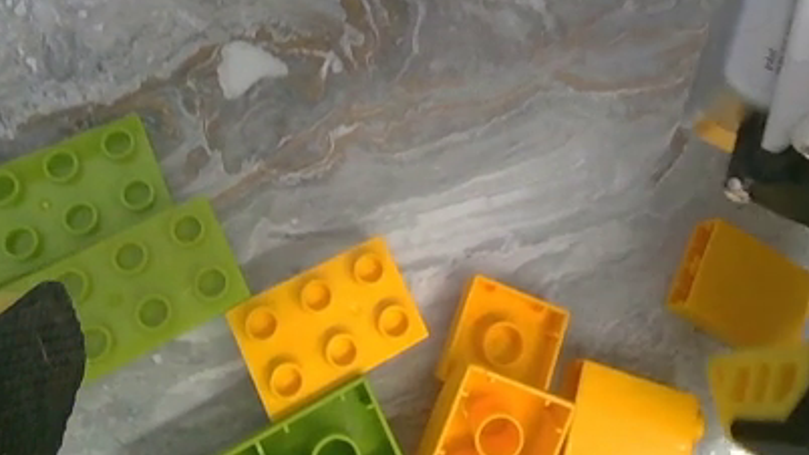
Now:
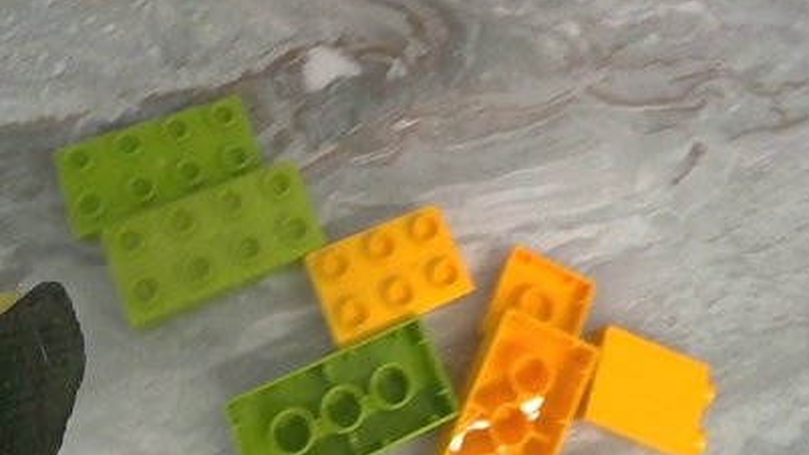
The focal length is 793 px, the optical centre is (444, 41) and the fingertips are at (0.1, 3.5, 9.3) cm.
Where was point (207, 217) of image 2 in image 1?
[104, 275]
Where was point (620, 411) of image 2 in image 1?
out of view
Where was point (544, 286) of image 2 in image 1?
[510, 319]
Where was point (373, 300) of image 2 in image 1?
[309, 362]
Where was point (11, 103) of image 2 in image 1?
out of view
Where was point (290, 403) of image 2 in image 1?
out of view
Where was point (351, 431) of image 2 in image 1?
out of view
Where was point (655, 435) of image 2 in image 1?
out of view
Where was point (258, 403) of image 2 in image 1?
out of view
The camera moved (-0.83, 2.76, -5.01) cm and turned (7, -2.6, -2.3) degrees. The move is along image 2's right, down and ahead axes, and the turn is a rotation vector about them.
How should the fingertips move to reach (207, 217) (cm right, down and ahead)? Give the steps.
In image 1: (104, 275)
Lens distortion: small
Corrected for the turn = (104, 275) rotated by (-7, 2.6, 2.3) degrees = (121, 365)
Parallax in y = 365 - 217 = 148 px
Pixels from centre = 365 - 41 = 324 px
Depth = (focal length * move down - pixels from centre * move ahead) / parallax = (793 * 2.76 - 324 * (-5.01)) / 148 = (2188.68 - (-1623.24)) / 148 = 3811.92 / 148 = 25.8 cm
Right of the camera = (x - centre x) * depth / focal length = (207 - 444) * 25.8 / 793 = -7.7 cm
Down from the camera = (y - centre y) * depth / focal length = (217 - 41) * 25.8 / 793 = 5.7 cm
From the fingertips = (right, down, depth) - fingertips = (-7.7, 5.7, 25.8) - (0.1, 3.5, 9.3) = (-7.8, 2.2, 16.5) cm
Between the fingers? no
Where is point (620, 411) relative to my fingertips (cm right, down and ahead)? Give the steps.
In image 1: out of view, so can't triangulate
Depth ≈ 25.4 cm
Right of the camera ≈ 5.7 cm
Down from the camera ≈ 12.0 cm
From the fingertips = (right, down, depth) - fingertips = (5.7, 12.0, 25.4) - (0.1, 3.5, 9.3) = (5.6, 8.5, 16.1) cm
Between the fingers? no
